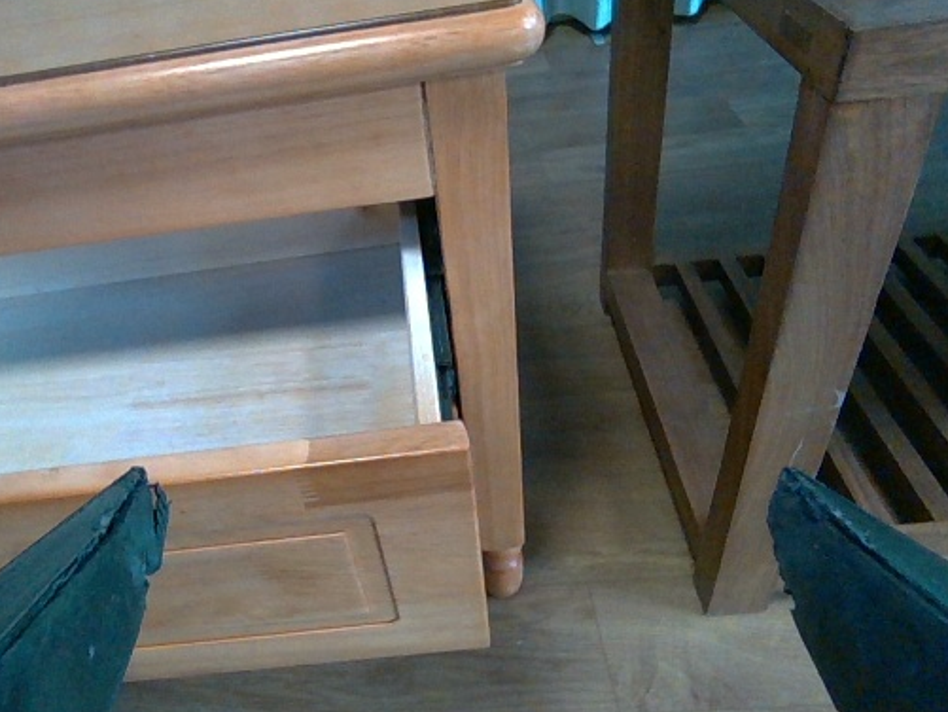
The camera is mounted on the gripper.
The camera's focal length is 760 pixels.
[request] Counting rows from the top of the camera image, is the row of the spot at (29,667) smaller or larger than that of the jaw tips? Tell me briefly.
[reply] The row number is larger for the spot at (29,667).
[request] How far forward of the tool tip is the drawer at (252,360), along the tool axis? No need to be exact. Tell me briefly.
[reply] Approx. 315 millimeters.
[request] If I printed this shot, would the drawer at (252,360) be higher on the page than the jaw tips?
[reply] Yes.
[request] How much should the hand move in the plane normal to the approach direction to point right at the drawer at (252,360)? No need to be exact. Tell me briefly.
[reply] You'd move 91 millimeters left and 187 millimeters down.
